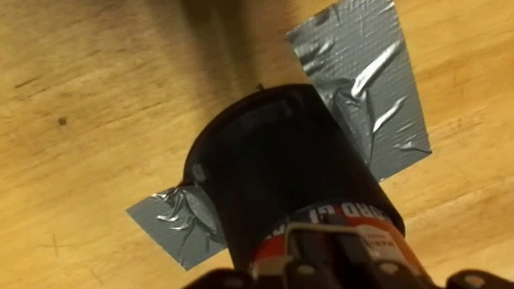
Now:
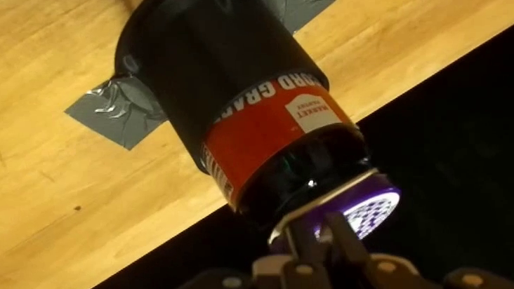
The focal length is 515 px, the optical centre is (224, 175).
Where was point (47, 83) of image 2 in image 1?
[114, 176]
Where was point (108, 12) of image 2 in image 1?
[184, 117]
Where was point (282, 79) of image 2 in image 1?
[346, 206]
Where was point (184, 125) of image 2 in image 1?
[236, 244]
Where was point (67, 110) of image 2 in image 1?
[129, 209]
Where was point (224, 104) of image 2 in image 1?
[277, 221]
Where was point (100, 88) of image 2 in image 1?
[165, 193]
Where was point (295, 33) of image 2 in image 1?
[381, 180]
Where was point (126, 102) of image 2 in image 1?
[190, 214]
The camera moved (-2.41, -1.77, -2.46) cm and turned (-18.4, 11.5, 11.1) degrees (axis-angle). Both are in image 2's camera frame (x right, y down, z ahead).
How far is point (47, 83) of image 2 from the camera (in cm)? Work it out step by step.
Match in image 1: (114, 176)
Lens distortion: small
With the camera's turn undone = (114, 176) rotated by (18.4, -11.5, -11.1) degrees = (-24, 35)
Disparity in x = -24 − 47 = -71 px
Pixels from centre = -24 − 224 = -248 px
Depth = (focal length × move right − pixels from centre × move ahead) / disparity = (515 × (-2.41) − (-248) × (-2.46)) / (-71) = (-1241.15 − 610.08) / (-71) = -1851.23 / (-71) = 26.1 cm
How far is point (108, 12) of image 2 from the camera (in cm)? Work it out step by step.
Match in image 1: (184, 117)
Lens distortion: small
With the camera's turn undone = (184, 117) rotated by (18.4, -11.5, -11.1) degrees = (38, -48)
Disparity in x = 38 − 108 = -70 px
Pixels from centre = 38 − 224 = -186 px
Depth = (focal length × move right − pixels from centre × move ahead) / disparity = (515 × (-2.41) − (-186) × (-2.46)) / (-70) = (-1241.15 − 457.56) / (-70) = -1698.71 / (-70) = 24.3 cm
